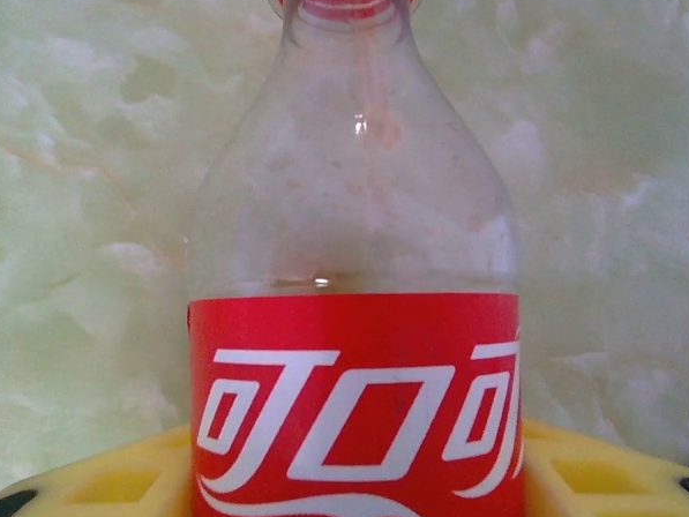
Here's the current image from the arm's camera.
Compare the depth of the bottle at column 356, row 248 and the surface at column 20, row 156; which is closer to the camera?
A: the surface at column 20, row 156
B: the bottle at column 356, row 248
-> B
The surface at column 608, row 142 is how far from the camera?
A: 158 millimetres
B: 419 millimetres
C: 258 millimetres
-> A
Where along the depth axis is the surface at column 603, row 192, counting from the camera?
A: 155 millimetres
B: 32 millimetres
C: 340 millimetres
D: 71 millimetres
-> A
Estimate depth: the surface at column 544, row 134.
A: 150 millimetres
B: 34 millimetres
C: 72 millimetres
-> A
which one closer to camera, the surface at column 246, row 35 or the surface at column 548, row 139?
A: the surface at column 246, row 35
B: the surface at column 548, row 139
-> A
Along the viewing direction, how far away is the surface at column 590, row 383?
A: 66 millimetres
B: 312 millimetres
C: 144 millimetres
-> C
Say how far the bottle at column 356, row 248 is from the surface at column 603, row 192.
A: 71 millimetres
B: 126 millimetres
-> B
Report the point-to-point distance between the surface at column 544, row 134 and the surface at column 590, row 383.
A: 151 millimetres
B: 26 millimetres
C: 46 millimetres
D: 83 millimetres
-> D
